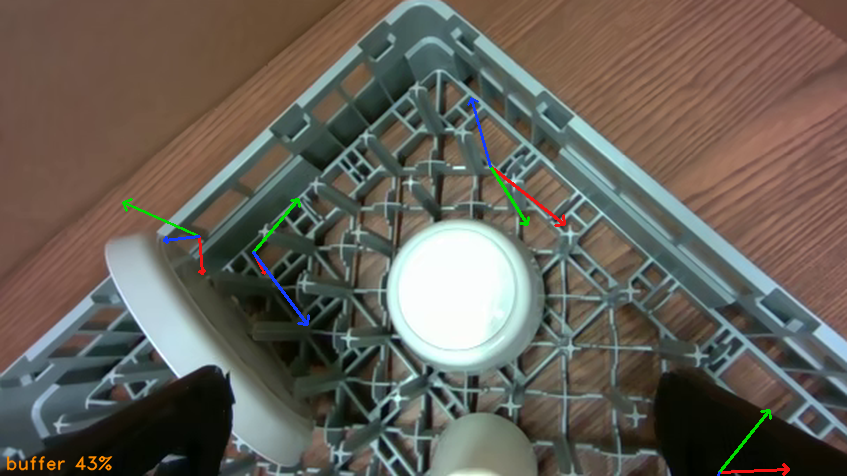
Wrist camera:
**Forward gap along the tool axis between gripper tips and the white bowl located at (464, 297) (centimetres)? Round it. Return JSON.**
{"result_cm": 18}

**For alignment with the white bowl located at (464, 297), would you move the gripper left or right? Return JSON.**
{"result": "right"}

